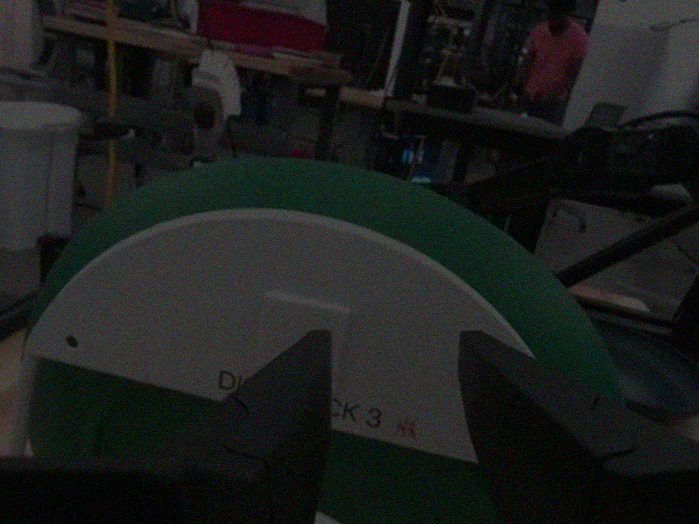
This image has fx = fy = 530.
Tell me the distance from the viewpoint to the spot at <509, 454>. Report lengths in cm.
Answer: 8.1 cm
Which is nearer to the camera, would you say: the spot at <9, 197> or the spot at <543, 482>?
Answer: the spot at <543, 482>
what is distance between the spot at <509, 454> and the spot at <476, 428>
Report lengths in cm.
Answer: 1.3 cm
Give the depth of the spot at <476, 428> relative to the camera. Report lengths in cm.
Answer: 9.4 cm
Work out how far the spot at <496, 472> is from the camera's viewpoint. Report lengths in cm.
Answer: 8.6 cm
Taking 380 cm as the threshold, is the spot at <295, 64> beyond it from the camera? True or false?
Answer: false
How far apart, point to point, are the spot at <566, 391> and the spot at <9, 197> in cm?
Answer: 261.1 cm
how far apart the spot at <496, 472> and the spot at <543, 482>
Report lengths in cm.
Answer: 1.6 cm
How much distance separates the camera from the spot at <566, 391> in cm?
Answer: 7.6 cm
